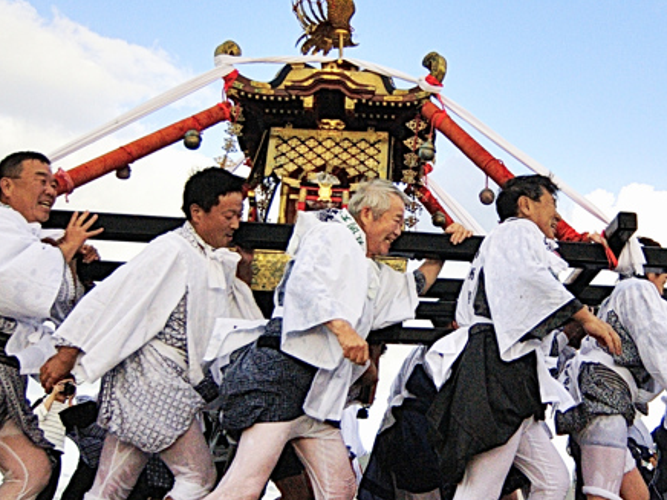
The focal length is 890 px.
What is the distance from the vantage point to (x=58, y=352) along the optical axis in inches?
146

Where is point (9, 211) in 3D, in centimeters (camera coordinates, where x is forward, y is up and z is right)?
(393, 16, -134)

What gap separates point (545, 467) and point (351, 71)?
20.7ft

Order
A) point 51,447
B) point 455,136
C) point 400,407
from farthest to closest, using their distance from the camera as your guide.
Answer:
point 455,136, point 400,407, point 51,447

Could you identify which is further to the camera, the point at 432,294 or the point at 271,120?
the point at 271,120

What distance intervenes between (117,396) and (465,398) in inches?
56.6

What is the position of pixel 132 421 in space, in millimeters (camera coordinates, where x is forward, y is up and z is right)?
(3776, -695, -803)

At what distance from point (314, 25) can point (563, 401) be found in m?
6.87

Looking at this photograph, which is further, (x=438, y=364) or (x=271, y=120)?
(x=271, y=120)

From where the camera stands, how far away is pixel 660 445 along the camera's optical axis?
6667 mm

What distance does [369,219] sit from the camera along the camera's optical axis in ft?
13.3

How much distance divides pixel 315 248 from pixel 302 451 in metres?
0.85

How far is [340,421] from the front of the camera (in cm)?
380

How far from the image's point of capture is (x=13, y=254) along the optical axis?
3733mm

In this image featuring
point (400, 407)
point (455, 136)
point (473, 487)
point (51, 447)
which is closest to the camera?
point (473, 487)

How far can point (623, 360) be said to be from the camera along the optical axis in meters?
4.41

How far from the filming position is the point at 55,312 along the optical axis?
439 cm

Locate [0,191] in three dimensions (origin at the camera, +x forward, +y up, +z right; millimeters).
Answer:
(4199, 265, -1471)

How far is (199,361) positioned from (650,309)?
2215 mm

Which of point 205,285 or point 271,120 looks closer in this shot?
point 205,285

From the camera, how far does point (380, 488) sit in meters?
5.69

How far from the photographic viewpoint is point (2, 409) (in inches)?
152

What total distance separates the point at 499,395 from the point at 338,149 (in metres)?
6.04
